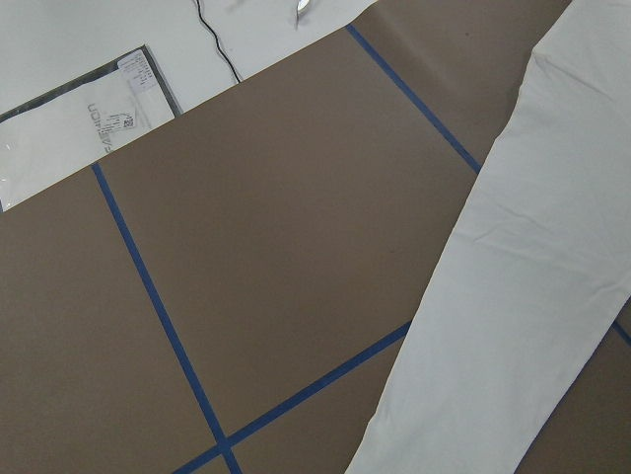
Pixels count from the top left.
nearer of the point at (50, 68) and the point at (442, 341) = point at (442, 341)
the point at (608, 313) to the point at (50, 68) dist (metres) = 0.94
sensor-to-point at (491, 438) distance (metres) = 0.43
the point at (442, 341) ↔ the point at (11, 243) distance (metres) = 0.53
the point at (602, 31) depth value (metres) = 0.60
